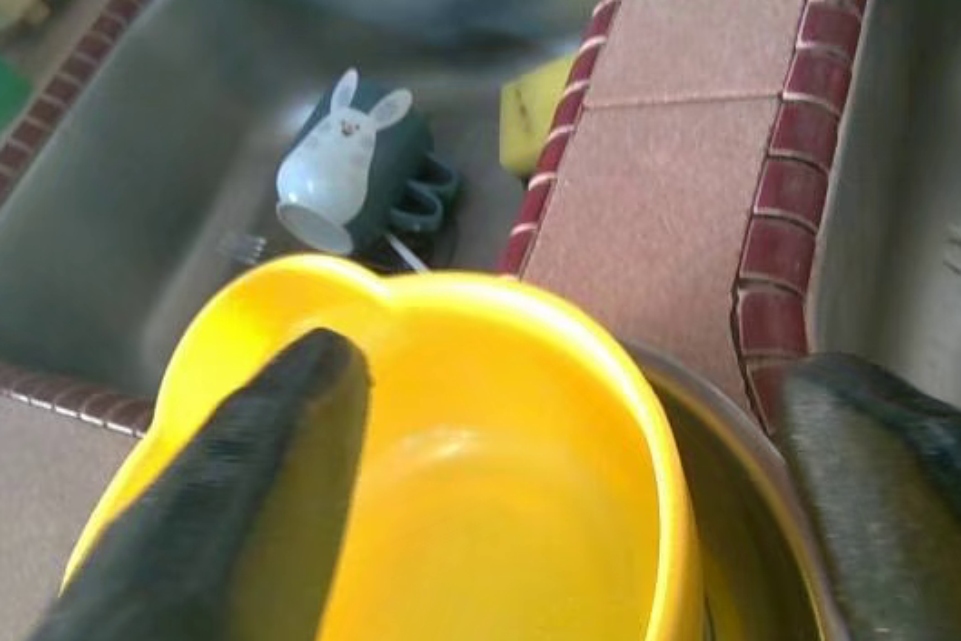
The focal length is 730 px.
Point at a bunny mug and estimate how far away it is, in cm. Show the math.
Pixel: (364, 173)
Edges: (301, 134), (441, 217)
Span in pixels = sqrt((441 - 301)^2 + (217 - 134)^2) = 163 px
Real span: about 10.1 cm
Distance = focal length * real span / span in pixels = 730 * 10.1 / 163 = 45.2 cm
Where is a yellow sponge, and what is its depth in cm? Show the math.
Pixel: (529, 100)
Edges: (505, 166), (541, 65)
Span in pixels = sqrt((541 - 505)^2 + (166 - 65)^2) = 107 px
Real span: about 7.1 cm
Distance = focal length * real span / span in pixels = 730 * 7.1 / 107 = 48.4 cm
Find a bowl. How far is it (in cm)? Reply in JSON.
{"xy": [513, 616], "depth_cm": 14.7}
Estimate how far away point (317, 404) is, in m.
0.08
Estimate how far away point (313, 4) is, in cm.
51.0
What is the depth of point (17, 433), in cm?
29.9
